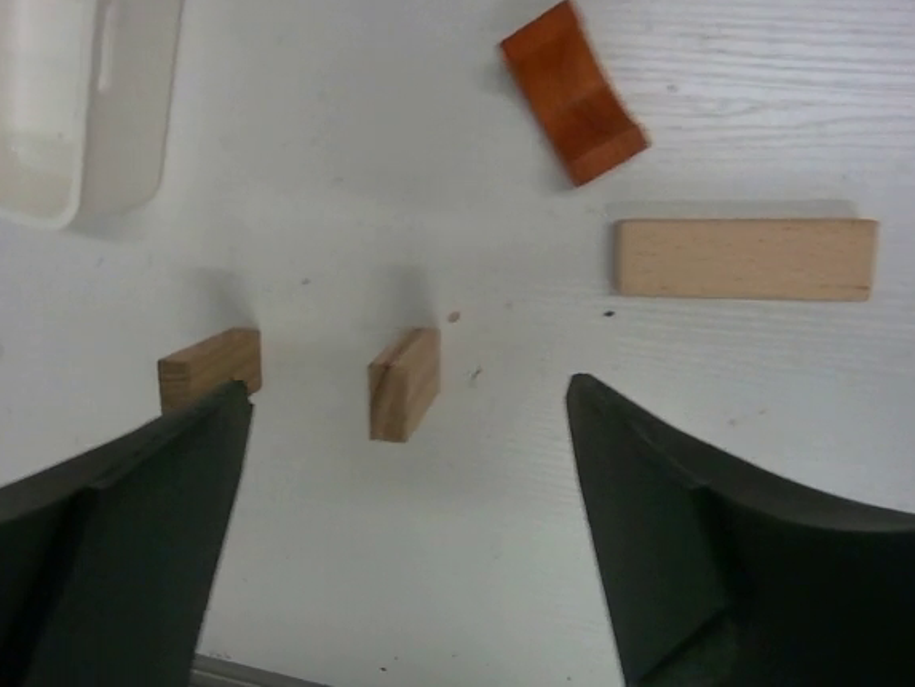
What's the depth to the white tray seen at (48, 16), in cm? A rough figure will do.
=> 29
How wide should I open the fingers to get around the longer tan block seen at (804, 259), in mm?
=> 29
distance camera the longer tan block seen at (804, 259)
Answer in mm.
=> 230
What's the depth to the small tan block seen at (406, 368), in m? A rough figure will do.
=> 0.23
